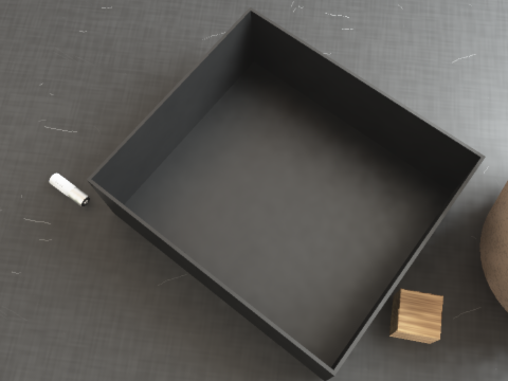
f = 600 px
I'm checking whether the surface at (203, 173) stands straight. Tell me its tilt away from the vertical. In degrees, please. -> 90°.
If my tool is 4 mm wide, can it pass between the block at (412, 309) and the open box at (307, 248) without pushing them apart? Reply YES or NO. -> YES.
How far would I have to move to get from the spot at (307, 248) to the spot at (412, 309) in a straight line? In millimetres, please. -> 131 mm.
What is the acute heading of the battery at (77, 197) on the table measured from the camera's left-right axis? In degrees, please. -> 36°.
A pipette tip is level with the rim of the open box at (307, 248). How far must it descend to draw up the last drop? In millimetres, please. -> 104 mm.
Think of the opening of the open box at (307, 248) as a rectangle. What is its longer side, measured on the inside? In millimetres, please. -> 290 mm.
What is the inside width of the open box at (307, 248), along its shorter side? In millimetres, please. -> 252 mm.
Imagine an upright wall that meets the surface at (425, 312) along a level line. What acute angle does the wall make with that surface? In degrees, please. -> 90°.
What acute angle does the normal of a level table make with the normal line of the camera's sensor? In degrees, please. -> 20°.
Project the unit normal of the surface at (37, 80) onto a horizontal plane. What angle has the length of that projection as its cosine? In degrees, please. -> 90°.
